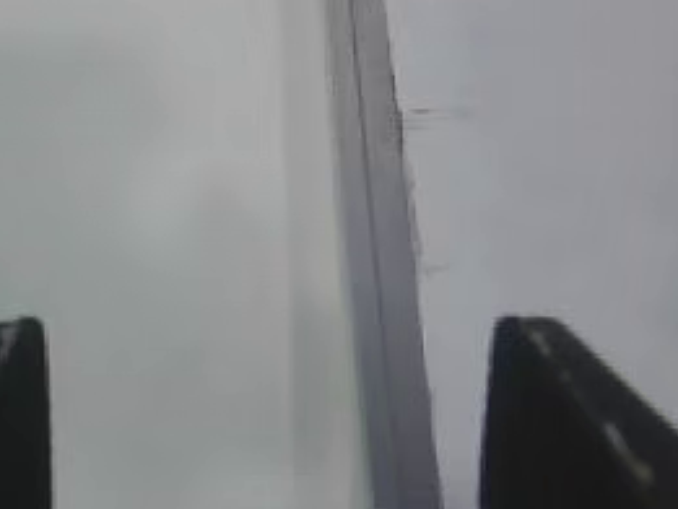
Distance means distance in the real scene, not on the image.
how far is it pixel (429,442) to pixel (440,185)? 7.8 centimeters
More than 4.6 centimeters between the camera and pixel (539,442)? yes
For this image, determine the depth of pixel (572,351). 11.3 centimeters
